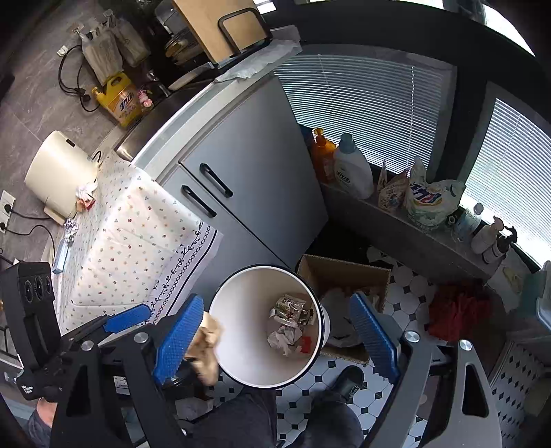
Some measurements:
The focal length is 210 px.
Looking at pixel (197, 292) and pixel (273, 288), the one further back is pixel (197, 292).
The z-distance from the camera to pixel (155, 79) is 47.9 cm.
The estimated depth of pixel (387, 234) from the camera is 80.7 cm.
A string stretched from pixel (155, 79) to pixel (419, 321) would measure 145.5 cm.
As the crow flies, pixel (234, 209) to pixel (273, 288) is 23.3 cm.
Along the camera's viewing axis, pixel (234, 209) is 55.8 cm out.
